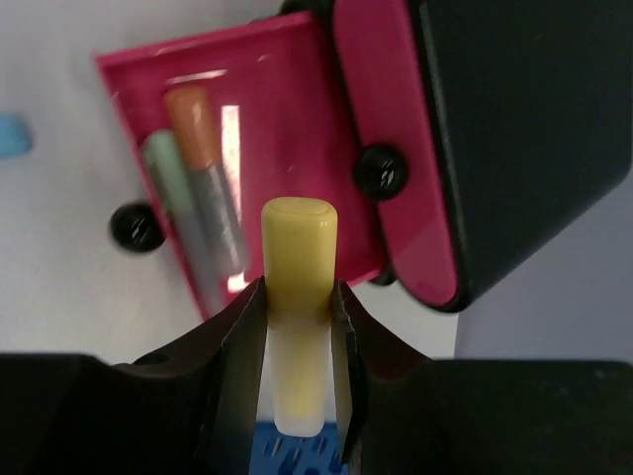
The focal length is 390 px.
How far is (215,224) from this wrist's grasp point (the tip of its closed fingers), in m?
0.104

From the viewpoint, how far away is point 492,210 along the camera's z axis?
0.202 meters

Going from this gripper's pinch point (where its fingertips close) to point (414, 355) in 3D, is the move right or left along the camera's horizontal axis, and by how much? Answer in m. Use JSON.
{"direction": "right", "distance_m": 0.026}

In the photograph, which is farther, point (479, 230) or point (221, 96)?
point (221, 96)

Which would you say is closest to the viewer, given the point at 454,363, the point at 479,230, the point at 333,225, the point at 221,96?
the point at 454,363

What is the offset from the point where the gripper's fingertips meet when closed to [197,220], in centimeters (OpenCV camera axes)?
(-6.1, -3.0, 7.0)

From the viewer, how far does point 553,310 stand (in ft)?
1.391

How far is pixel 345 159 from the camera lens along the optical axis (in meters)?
0.275

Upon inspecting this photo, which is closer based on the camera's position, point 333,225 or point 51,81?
point 333,225

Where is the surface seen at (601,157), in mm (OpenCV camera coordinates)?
(192, -58, 257)

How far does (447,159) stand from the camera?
0.594ft

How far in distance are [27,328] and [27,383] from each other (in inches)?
11.40

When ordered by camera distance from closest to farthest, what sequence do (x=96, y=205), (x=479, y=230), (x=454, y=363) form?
1. (x=454, y=363)
2. (x=479, y=230)
3. (x=96, y=205)

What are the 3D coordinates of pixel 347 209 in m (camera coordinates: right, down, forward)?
(0.023, -0.025, 0.285)

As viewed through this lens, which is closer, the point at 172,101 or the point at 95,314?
the point at 172,101

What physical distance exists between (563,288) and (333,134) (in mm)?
317

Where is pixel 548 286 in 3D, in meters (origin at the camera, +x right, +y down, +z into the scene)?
(0.257, 0.048, 0.426)

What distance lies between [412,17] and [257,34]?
3.52 inches

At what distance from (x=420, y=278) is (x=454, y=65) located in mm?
117

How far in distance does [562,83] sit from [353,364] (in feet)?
0.729

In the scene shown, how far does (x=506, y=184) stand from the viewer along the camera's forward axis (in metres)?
0.205

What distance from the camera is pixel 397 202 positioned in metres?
0.221

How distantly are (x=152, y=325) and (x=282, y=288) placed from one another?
0.708 ft

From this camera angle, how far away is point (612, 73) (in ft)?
0.793

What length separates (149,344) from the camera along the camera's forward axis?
0.306m

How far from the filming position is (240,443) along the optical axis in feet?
0.291

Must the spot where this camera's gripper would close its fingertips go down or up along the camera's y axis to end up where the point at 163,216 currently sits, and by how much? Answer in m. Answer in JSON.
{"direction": "up", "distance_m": 0.032}
